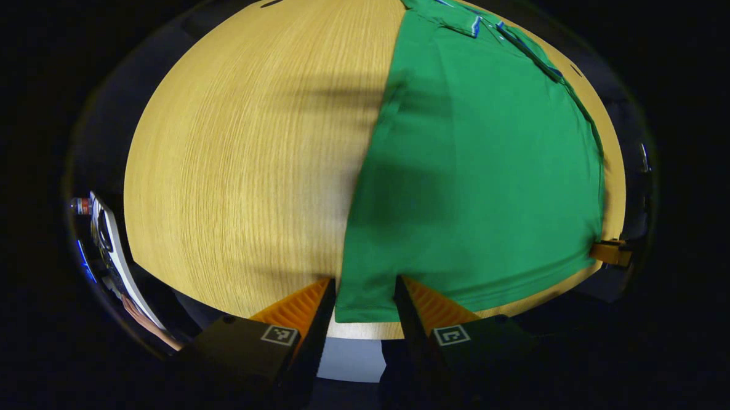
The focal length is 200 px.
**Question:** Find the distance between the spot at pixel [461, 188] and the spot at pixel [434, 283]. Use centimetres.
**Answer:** 9.2 cm

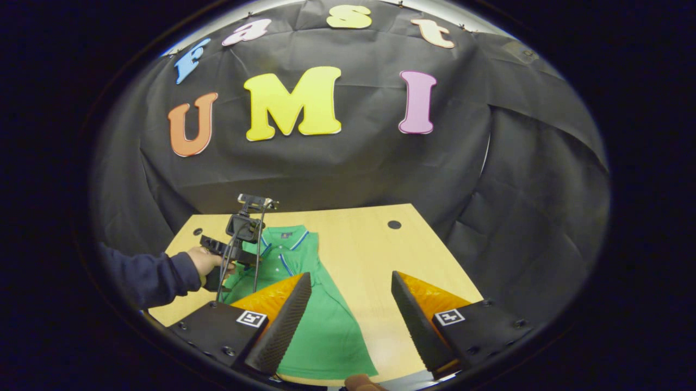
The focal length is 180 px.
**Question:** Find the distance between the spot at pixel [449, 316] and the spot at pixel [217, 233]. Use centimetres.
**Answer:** 78.4 cm

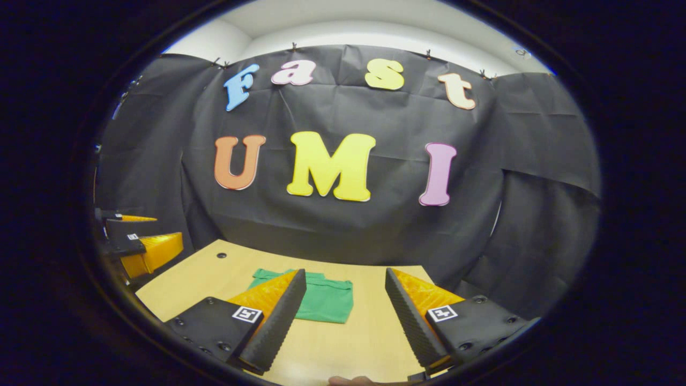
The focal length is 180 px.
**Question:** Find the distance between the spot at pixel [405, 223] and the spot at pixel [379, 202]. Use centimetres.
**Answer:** 16.0 cm

